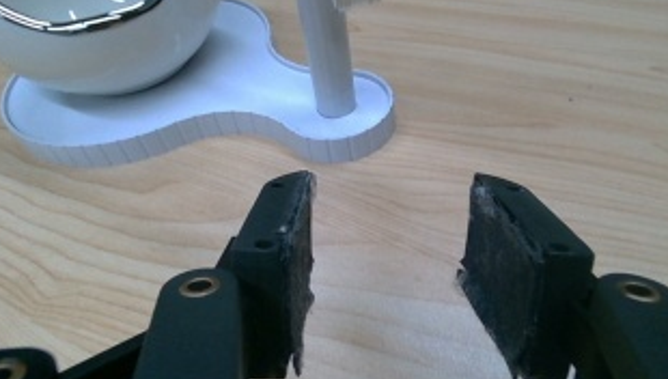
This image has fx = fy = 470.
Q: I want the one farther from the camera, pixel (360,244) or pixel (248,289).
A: pixel (360,244)
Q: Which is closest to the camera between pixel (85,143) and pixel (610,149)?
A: pixel (610,149)
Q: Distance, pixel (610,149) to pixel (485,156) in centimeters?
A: 5.7 cm
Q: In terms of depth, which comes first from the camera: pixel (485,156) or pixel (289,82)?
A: pixel (485,156)
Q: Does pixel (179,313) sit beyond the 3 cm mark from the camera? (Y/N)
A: Y
